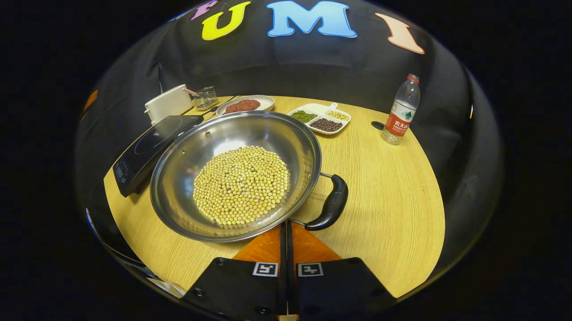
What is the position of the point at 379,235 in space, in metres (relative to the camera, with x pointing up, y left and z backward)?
(-0.121, -0.137, -0.155)

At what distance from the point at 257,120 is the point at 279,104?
0.961ft

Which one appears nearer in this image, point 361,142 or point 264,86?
point 361,142

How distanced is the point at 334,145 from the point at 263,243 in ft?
0.917

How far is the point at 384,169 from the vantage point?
0.818ft

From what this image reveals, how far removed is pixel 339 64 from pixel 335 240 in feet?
2.018

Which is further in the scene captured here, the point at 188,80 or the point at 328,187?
the point at 188,80

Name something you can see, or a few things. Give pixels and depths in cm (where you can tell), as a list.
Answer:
- water bottle (401,111)
- white toaster (169,103)
- black induction cooktop (149,147)
- wooden table (384,187): 21.8 cm
- small wire basket (206,97)
- shiny steel pot (232,174)

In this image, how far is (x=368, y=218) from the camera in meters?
0.179

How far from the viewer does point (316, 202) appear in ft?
0.695

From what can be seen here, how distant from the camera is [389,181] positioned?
22.7 cm

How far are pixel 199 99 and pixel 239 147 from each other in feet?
1.582

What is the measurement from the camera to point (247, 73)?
53.7 cm

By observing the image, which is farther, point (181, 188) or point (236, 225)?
point (181, 188)

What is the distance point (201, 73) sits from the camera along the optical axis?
0.572 m

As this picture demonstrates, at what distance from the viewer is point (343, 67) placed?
398 mm

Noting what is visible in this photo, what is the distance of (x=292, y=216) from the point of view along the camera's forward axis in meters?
0.196

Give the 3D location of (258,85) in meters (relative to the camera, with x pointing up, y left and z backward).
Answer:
(0.423, 0.139, -0.581)
